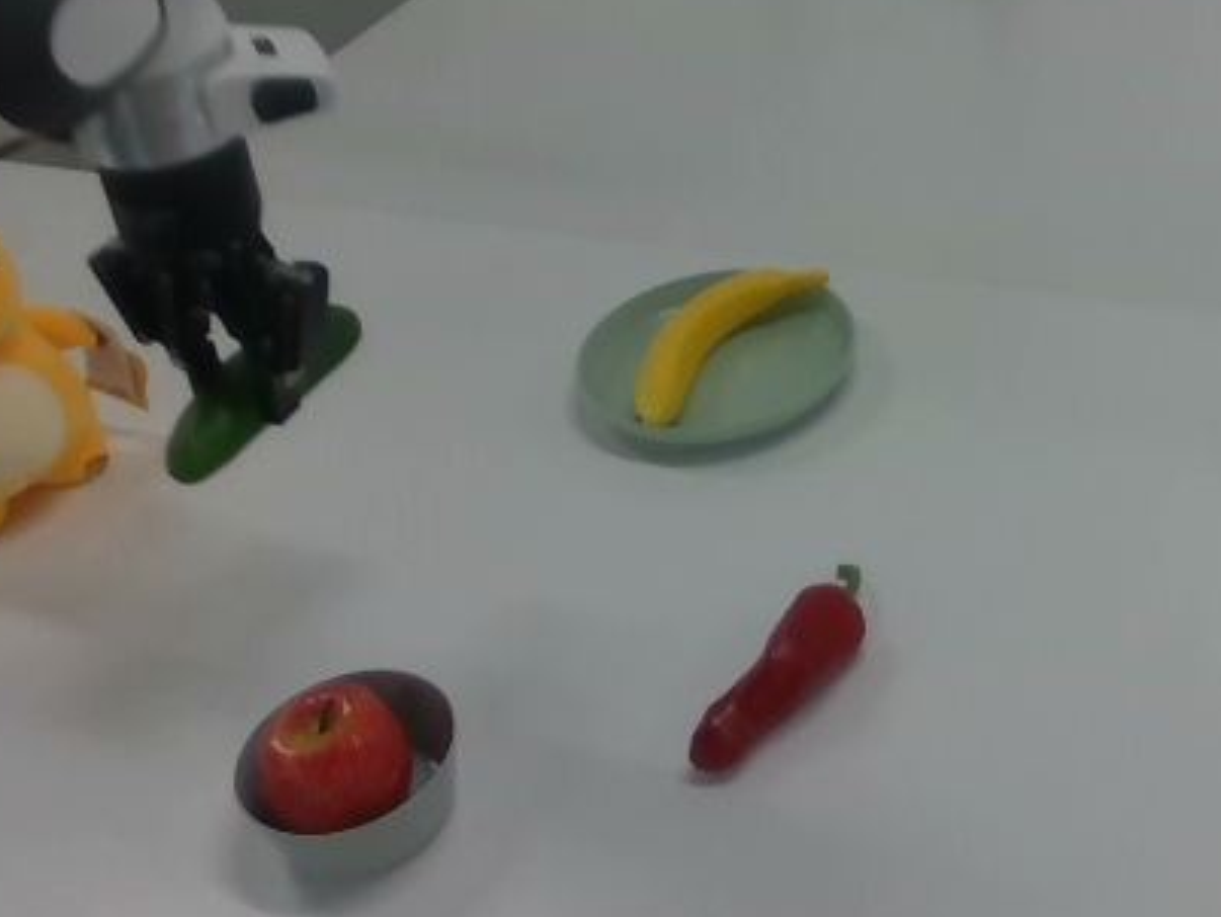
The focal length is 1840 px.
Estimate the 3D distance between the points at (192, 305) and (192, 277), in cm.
2.0
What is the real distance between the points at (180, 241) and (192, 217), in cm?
1.5
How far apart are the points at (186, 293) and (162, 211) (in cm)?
7.5
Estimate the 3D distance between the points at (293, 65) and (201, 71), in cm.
4.6
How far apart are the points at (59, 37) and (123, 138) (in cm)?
11.6
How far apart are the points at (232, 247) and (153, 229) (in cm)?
4.3
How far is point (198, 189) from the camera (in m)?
0.93
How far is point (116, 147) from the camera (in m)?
0.90
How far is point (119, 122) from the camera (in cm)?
89.0
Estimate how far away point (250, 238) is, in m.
0.96
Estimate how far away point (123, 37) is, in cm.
81.7
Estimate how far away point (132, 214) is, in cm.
93.2
